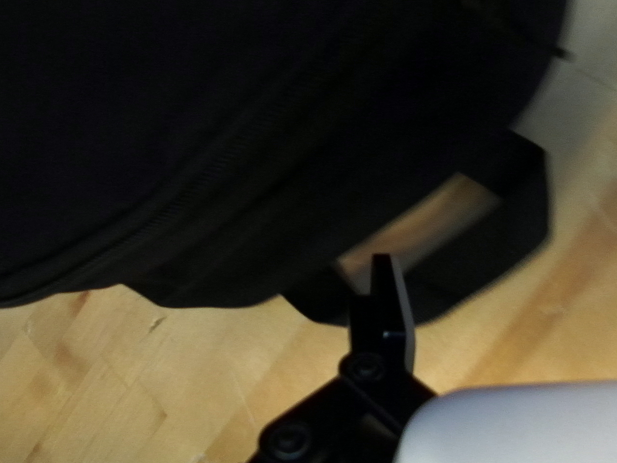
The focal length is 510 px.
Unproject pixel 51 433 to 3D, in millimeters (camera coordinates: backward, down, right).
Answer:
(-300, 117, -148)

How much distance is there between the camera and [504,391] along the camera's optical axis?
0.258 feet

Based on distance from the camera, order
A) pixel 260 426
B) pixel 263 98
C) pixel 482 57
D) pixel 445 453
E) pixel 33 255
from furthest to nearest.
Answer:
pixel 260 426 > pixel 482 57 > pixel 33 255 > pixel 263 98 > pixel 445 453

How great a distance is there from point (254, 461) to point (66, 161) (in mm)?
116

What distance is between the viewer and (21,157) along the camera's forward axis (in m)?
0.174

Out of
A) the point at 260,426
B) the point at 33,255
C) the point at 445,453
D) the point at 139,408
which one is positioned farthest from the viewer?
the point at 139,408

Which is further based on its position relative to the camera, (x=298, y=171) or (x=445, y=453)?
(x=298, y=171)

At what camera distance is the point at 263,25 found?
0.449 feet

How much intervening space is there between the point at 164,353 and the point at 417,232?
0.150 meters

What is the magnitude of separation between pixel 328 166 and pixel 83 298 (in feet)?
0.627

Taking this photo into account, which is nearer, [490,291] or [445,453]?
[445,453]

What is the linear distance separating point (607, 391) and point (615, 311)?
0.134 metres

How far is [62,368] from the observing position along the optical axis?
0.303 metres

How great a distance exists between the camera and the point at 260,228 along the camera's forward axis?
0.197m

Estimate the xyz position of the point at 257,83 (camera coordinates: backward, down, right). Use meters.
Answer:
(-0.136, -0.039, -0.013)

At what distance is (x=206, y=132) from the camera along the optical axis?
141 millimetres

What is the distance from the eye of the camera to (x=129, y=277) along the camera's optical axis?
17.9cm

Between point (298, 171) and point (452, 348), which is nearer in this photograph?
point (298, 171)

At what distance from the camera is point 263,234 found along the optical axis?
20.1 centimetres

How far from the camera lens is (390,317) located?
4.54 inches

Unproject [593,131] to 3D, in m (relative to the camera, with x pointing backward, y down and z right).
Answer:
(-0.200, -0.040, 0.115)

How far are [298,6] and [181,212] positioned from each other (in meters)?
0.065

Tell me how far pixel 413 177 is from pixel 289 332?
3.87 inches
